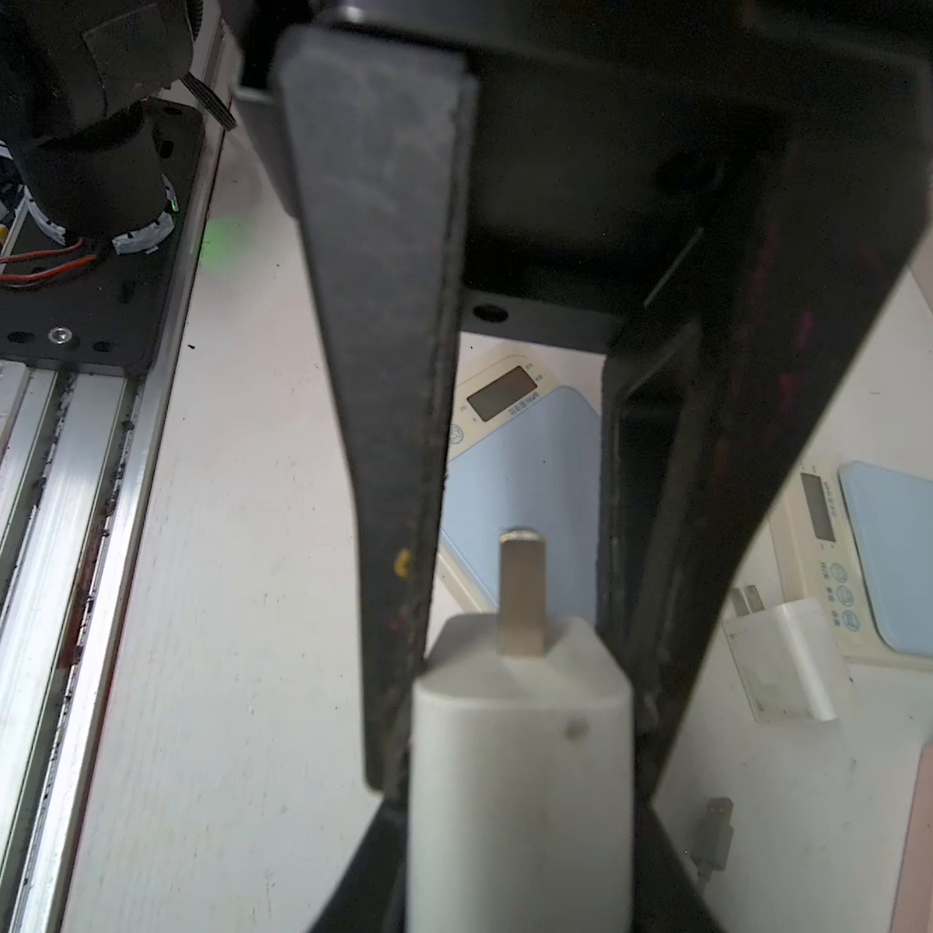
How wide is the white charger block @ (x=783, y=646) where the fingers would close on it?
5.5 cm
